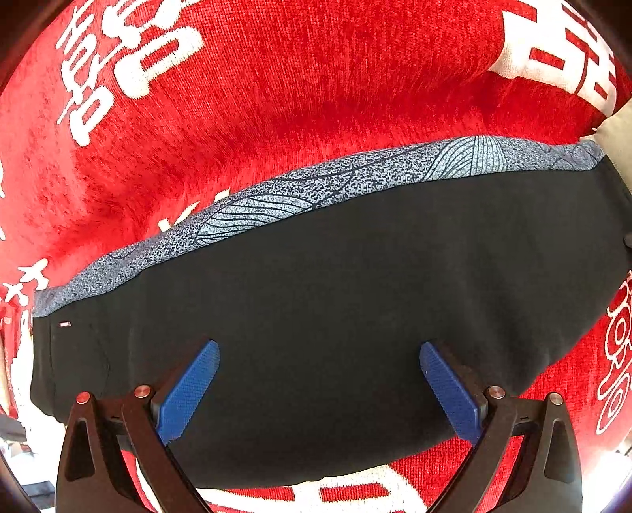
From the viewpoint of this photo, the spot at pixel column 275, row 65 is 12.6 cm away.
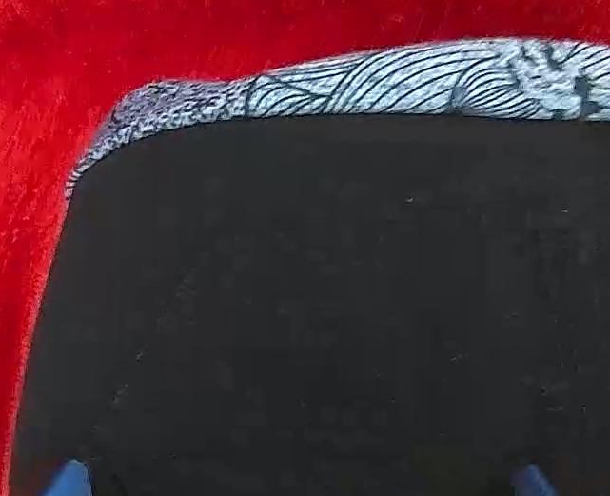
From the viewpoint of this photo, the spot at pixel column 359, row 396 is 11.0 cm away.
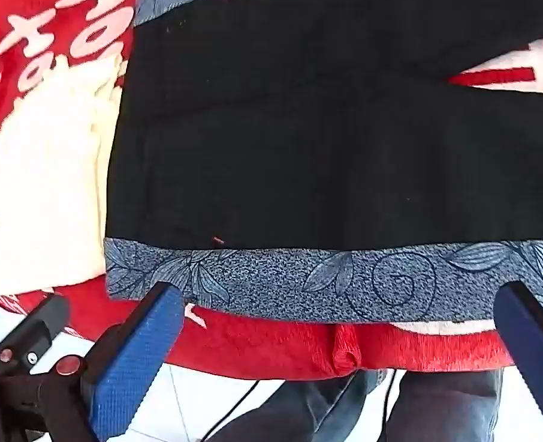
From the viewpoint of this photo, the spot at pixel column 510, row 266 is 19.9 cm away.
